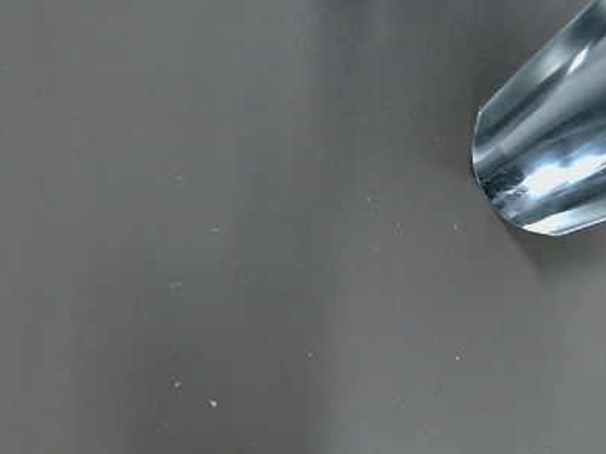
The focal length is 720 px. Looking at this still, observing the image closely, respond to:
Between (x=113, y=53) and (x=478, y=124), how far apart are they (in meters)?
0.18

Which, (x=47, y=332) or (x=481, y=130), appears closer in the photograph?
(x=481, y=130)

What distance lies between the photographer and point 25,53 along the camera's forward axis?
1.219 ft

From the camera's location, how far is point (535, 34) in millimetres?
344

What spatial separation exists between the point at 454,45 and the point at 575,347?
0.16 meters

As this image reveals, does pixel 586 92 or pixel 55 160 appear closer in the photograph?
pixel 586 92

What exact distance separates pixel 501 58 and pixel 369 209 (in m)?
0.10

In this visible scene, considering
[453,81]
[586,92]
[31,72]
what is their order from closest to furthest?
[586,92]
[453,81]
[31,72]

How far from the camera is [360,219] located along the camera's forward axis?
34.4cm

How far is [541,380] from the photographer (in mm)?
326

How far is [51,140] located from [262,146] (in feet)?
0.34

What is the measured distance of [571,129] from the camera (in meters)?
0.32

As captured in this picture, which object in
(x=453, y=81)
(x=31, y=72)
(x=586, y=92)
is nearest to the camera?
(x=586, y=92)

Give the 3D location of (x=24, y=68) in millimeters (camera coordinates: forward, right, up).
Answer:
(371, -135, 76)

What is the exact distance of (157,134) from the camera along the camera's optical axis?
0.36 meters

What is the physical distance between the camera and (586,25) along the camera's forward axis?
315mm

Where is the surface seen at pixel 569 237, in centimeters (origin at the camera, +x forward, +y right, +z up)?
(33.2, 12.7, -0.5)

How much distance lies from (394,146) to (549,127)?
2.85 inches

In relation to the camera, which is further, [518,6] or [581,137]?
[518,6]

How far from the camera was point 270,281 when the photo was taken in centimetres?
34.6

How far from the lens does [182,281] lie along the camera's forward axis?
351mm

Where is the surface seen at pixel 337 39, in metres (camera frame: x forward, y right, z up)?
(0.355, 0.017, 0.090)

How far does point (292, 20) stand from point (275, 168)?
7.2 cm
